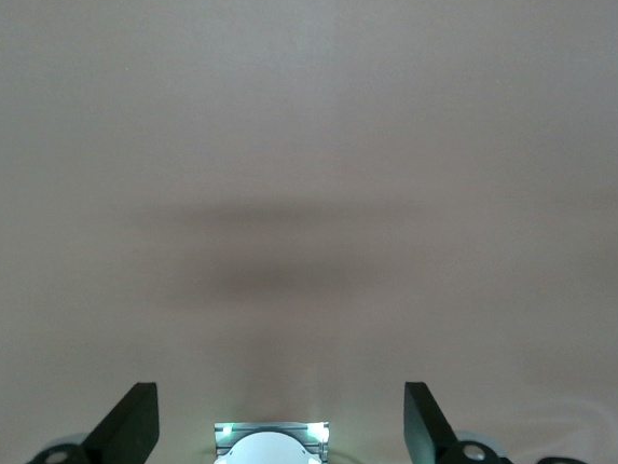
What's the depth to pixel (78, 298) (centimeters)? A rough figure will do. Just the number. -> 62
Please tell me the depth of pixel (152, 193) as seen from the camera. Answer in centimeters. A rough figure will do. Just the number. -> 58
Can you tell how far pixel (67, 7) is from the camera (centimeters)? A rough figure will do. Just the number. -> 51
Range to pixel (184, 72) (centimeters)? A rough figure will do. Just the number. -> 54
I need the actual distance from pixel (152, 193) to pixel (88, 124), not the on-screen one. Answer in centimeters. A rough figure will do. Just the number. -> 12
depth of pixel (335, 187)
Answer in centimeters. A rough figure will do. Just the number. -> 59
